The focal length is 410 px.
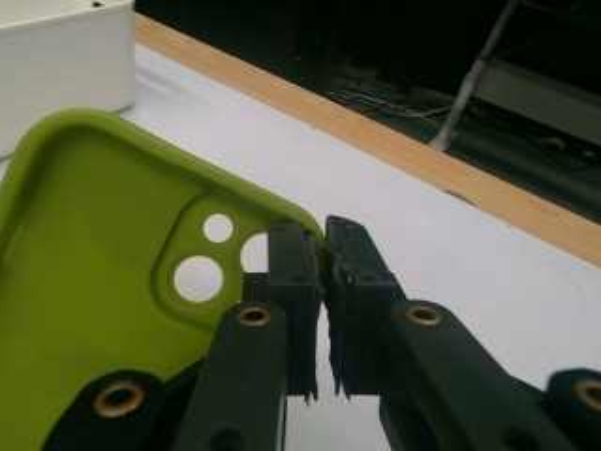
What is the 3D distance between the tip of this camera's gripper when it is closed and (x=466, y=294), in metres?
0.216

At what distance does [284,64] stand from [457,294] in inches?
57.99

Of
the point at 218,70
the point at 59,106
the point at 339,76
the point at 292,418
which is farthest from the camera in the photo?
the point at 339,76

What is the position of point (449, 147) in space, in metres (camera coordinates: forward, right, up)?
(1.749, 0.623, 0.327)

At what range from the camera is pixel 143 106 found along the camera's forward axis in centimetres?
38.0

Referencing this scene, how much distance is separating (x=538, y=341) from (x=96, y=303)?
277 mm

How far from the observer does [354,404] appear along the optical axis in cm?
22.0

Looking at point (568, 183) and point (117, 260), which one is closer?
point (117, 260)

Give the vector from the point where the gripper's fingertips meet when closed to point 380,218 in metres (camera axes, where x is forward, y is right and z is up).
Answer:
(0.219, 0.061, 0.012)

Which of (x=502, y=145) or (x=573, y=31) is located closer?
(x=573, y=31)

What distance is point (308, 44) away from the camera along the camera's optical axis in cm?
157.0

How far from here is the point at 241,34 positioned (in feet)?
5.140

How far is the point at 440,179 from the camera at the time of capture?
1.372 feet

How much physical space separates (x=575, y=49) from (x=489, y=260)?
1.688 meters

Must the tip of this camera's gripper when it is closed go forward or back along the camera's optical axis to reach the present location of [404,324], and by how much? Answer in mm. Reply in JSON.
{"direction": "back", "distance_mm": 48}

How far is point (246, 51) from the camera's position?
1608mm

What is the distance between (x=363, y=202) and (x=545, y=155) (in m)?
1.851

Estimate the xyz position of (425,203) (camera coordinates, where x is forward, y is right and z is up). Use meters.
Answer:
(0.355, 0.106, 0.018)

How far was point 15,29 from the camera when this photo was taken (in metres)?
0.250

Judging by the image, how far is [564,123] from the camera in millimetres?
1541

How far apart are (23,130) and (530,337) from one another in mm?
387

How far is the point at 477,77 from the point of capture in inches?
61.06

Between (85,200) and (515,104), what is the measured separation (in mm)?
1781

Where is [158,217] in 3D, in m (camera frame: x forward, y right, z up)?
(0.097, -0.034, 0.002)

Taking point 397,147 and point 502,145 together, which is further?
point 502,145

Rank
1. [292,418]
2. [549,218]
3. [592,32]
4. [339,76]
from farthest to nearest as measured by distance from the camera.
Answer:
1. [339,76]
2. [592,32]
3. [549,218]
4. [292,418]

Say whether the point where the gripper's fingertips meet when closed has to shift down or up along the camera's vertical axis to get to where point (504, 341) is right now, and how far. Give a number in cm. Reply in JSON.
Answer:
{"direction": "down", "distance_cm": 6.8}
